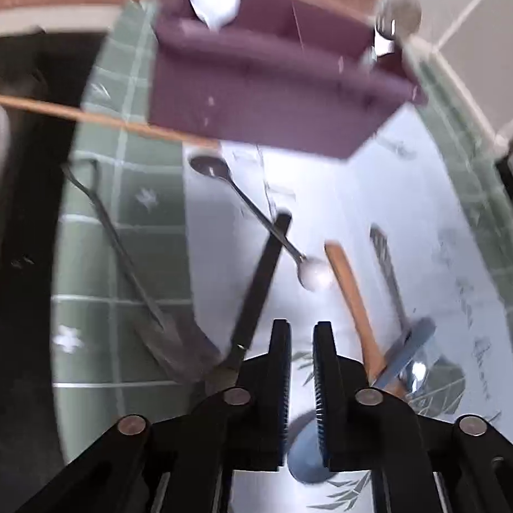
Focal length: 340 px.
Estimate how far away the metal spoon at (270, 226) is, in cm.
25.2
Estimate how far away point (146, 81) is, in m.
0.25
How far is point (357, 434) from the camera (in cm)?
7.1
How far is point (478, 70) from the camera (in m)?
0.40
